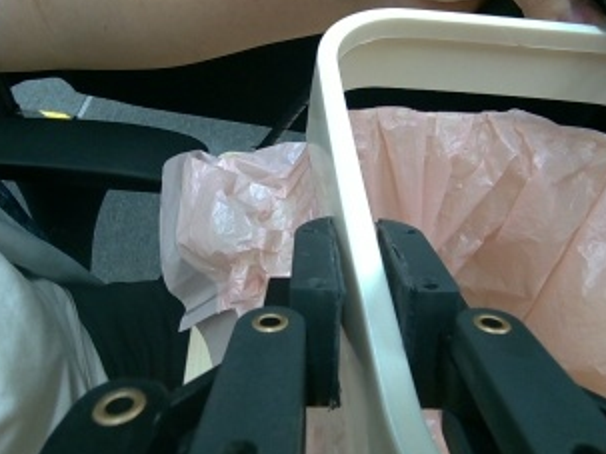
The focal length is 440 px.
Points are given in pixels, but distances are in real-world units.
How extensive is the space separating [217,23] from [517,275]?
0.261 metres

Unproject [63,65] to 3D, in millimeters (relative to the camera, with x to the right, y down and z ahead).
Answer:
(-203, -138, 373)

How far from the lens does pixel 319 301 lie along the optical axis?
0.250 ft

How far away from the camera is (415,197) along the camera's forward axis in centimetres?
20.2

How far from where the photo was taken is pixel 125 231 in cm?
123.2

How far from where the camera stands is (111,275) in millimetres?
1136

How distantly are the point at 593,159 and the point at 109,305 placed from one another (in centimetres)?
49.1

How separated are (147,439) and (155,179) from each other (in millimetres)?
447

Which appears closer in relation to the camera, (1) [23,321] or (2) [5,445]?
(2) [5,445]

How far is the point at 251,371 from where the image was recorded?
0.061 metres

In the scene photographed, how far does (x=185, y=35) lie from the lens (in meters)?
0.326

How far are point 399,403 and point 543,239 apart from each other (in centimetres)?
16.9

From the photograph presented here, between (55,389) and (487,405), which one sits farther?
(55,389)

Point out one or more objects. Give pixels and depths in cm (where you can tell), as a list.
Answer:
- ring (349, 155)
- bag (535, 215): 20.3 cm

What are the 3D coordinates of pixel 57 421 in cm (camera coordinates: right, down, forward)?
(-19.6, 15.5, 35.1)

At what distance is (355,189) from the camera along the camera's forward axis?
10.1 centimetres

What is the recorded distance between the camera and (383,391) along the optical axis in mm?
73

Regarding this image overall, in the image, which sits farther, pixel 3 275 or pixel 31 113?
pixel 31 113
